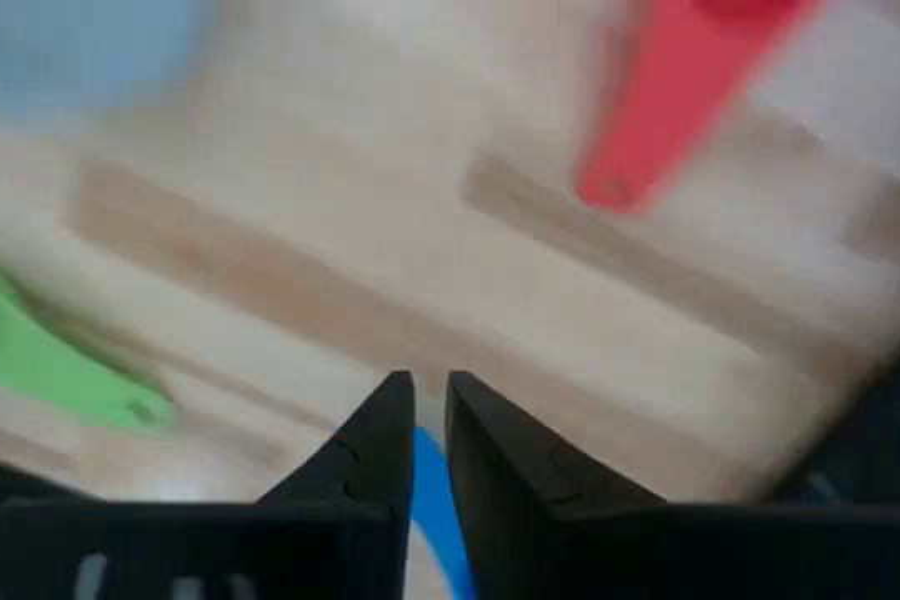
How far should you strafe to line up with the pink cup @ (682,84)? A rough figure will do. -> Just about 10 cm to the right.
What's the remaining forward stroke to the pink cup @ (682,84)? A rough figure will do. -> I'd say 12 cm.
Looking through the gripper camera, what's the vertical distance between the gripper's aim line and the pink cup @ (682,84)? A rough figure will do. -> Move 6 cm up.
